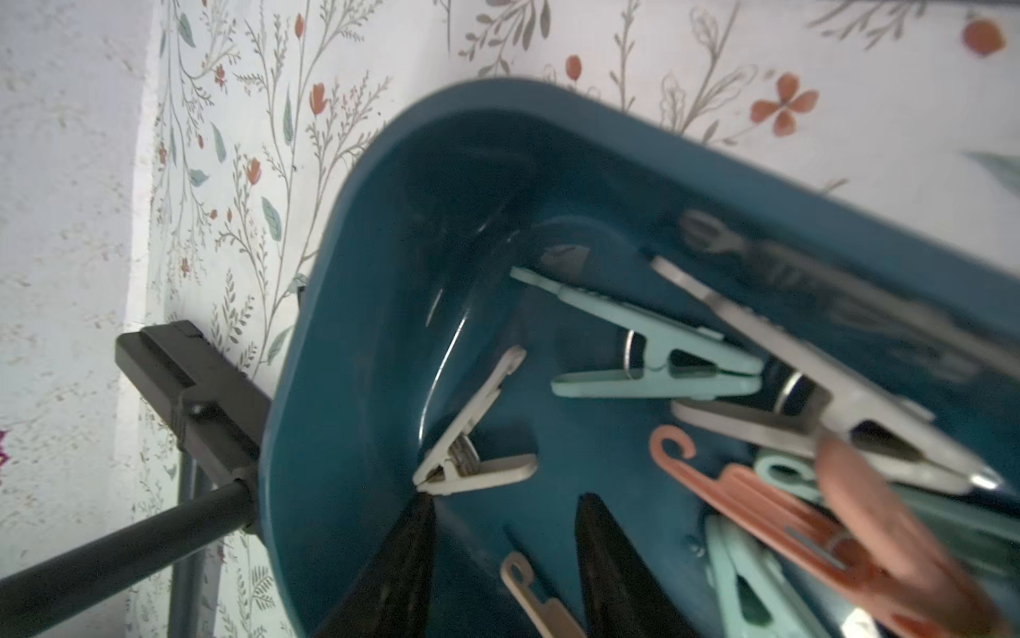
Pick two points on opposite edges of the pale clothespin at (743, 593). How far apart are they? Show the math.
True size ≈ 2.0 cm
Endpoints: (720, 610), (781, 568)
Size in pixels = √((781 − 720)² + (610 − 568)²) = 74 px
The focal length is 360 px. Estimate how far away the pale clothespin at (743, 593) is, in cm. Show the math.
Depth = focal length × true size ÷ size in pixels = 360 × 2.0 ÷ 74 = 9.7 cm
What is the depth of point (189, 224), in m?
0.284
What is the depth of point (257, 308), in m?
0.240
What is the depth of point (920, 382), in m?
0.079
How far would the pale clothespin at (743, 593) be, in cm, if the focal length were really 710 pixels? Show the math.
Depth = focal length × true size ÷ size in pixels = 710 × 2.0 ÷ 74 = 19.2 cm
